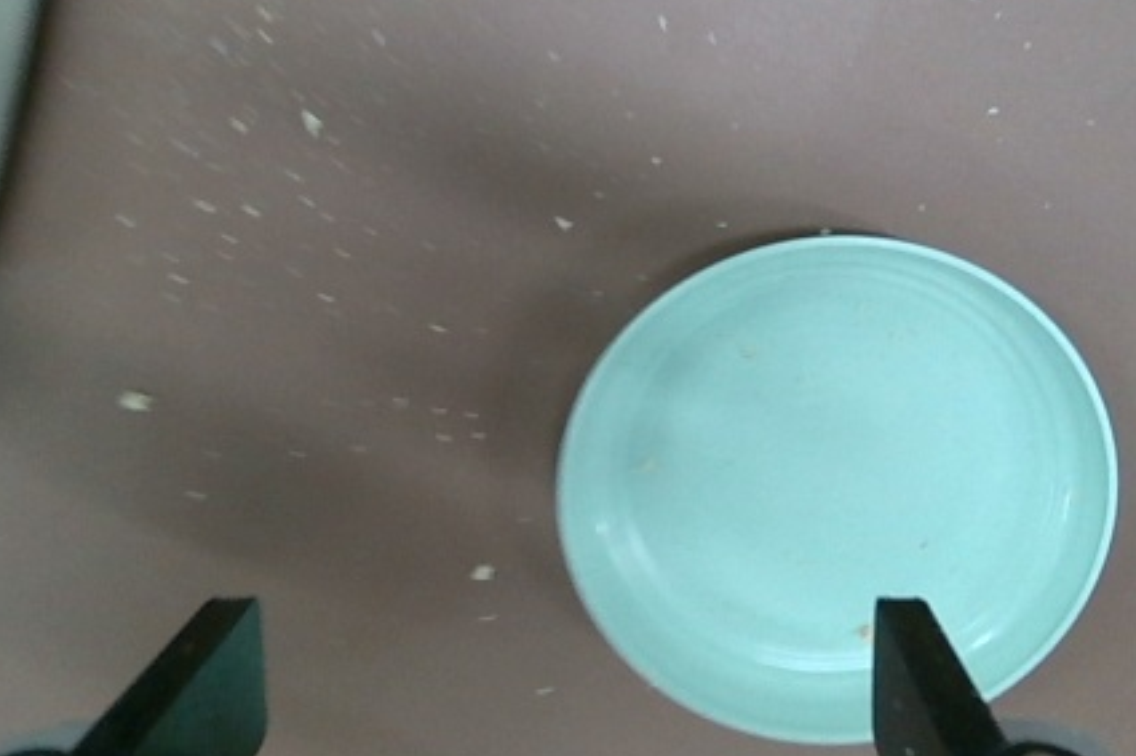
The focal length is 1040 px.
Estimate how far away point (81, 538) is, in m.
0.416
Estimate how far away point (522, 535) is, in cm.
40.4
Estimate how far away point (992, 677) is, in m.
0.389
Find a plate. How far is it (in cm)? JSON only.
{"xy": [837, 423], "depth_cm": 38.0}
